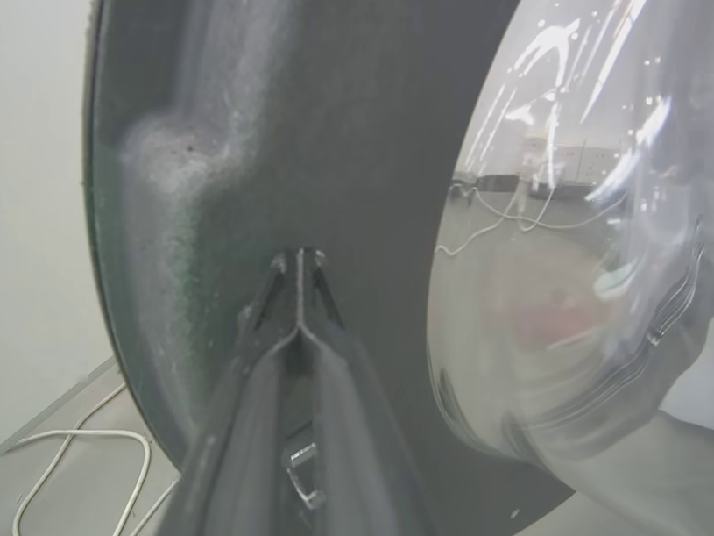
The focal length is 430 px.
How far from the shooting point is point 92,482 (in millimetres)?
758

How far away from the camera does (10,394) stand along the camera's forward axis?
79.6 centimetres

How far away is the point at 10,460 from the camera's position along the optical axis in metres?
0.82

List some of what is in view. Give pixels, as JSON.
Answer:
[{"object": "glass", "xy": [626, 241]}]

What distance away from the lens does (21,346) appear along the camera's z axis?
78.8 cm

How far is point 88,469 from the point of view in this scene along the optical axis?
78.4 cm

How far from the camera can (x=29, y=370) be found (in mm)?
816

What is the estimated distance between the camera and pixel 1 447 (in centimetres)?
80.6
